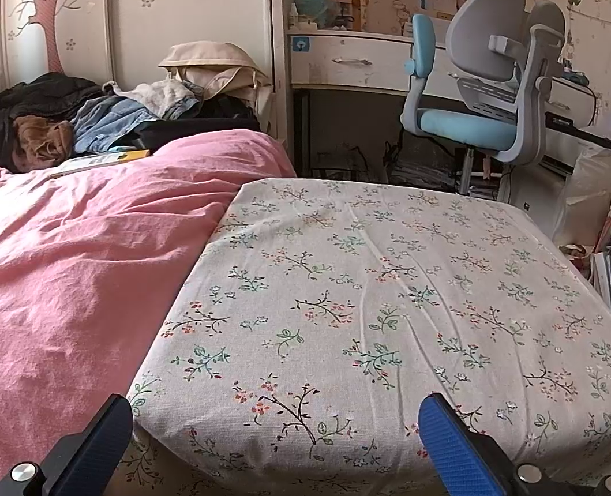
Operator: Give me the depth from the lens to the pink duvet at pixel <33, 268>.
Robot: 282 mm
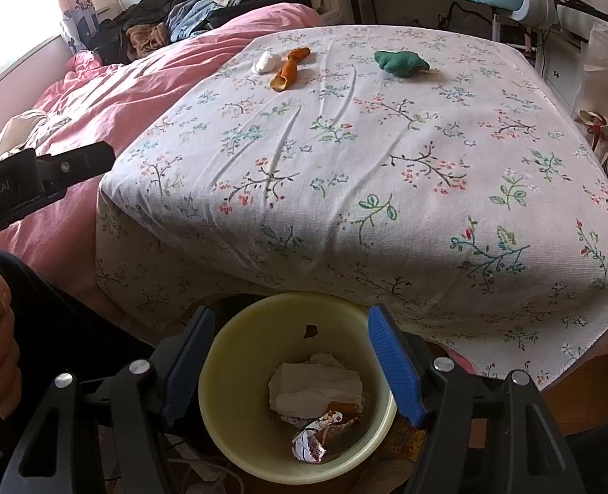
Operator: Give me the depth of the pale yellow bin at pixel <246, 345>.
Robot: 340 mm
